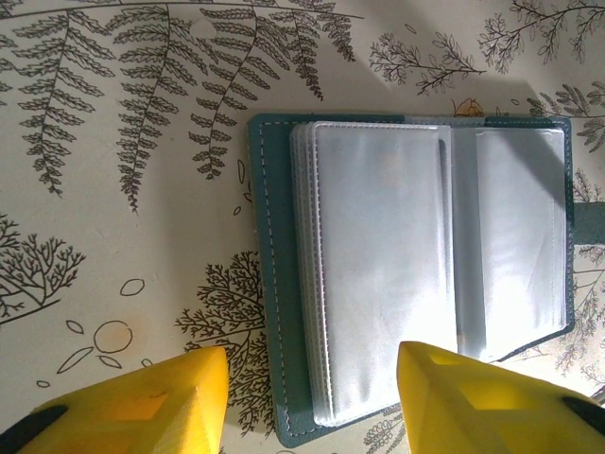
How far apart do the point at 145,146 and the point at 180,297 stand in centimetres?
4.3

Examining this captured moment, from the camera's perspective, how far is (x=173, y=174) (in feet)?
0.336

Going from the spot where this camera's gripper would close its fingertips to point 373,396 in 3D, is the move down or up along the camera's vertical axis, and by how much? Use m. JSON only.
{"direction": "down", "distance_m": 0.021}

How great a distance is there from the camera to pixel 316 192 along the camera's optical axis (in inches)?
4.27

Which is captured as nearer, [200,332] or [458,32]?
[200,332]

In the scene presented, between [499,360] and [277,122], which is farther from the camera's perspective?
[499,360]

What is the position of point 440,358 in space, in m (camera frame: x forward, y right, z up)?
(0.081, 0.030, -0.029)

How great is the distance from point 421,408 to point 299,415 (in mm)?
52

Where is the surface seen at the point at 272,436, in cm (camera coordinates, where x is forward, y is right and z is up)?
(11.8, -1.1, -6.7)

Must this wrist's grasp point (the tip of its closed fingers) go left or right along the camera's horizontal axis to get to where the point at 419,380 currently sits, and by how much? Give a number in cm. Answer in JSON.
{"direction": "right", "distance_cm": 2.2}

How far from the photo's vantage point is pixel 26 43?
0.087 meters

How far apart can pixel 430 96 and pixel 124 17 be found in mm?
107

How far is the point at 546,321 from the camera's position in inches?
6.56

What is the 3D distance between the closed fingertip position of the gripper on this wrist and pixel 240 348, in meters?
0.029

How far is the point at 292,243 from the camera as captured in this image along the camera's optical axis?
112mm

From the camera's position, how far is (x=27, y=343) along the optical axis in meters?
0.089

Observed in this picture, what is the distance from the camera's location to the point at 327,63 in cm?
12.2

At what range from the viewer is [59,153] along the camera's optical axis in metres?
0.091

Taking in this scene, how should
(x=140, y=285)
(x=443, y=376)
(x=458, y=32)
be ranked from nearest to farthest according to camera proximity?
(x=443, y=376) < (x=140, y=285) < (x=458, y=32)

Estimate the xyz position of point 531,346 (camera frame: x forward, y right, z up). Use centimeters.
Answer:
(16.6, 10.3, -5.4)

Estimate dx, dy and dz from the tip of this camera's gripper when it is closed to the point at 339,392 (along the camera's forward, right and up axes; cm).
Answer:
(2.0, 0.9, -1.7)

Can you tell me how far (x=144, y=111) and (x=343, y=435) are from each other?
12.3 cm

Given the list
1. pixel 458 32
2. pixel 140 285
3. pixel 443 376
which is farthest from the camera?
pixel 458 32

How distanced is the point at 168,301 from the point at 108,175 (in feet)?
0.123

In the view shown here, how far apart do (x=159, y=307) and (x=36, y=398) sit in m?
0.035

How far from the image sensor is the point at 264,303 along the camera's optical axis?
111 mm
